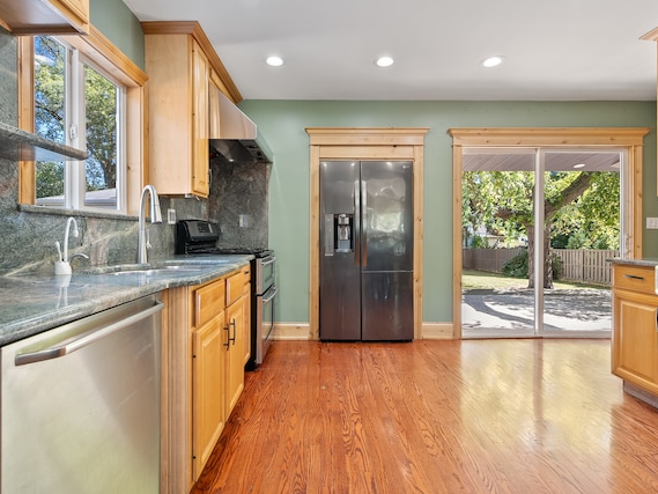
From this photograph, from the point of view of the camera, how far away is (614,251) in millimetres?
3853

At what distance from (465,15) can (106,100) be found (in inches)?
92.5

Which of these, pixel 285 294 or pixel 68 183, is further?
pixel 285 294

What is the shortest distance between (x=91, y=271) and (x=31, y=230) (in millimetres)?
302

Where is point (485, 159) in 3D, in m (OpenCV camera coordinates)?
(1.71, -0.96, 3.90)

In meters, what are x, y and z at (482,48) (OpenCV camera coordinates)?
(1.17, -1.52, 2.72)

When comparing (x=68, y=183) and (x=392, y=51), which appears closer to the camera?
(x=68, y=183)

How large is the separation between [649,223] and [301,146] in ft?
12.1

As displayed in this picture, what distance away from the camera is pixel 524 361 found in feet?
10.0

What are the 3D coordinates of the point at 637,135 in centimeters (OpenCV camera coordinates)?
(322, -116, 375)

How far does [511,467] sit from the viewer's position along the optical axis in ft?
5.34

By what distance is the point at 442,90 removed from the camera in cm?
351

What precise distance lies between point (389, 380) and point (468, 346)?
4.11ft

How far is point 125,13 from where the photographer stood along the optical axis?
7.07ft

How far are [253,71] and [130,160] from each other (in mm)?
1396

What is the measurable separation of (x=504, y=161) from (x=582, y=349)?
203 centimetres

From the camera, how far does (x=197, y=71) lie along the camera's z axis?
8.15ft

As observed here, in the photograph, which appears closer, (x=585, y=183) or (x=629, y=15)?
(x=629, y=15)

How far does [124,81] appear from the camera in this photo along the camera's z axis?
87.7 inches

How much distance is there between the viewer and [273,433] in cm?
189

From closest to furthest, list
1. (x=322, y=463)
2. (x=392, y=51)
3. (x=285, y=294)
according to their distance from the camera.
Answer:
(x=322, y=463)
(x=392, y=51)
(x=285, y=294)

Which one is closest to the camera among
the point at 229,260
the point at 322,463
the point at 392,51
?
the point at 322,463

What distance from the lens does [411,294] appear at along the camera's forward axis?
11.8 ft
